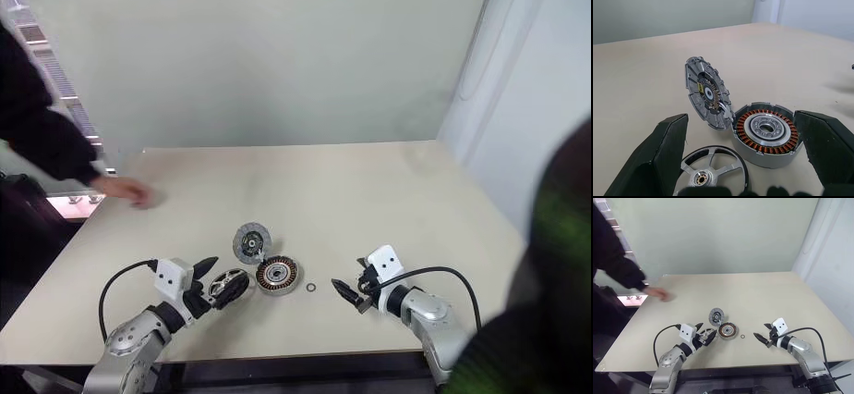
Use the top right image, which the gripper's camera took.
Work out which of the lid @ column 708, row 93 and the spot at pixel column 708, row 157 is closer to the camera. It's the spot at pixel column 708, row 157.
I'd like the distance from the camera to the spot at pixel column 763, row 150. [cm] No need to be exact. Close to 18 cm.
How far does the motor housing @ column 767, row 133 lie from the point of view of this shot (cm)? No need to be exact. Its depth is about 19 cm.
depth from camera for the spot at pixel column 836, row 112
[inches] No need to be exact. Somewhere near 10 in.
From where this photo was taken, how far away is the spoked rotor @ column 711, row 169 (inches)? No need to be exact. It's 6 in away.
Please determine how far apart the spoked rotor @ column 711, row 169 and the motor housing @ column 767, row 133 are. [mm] About 81 mm, straight-line.
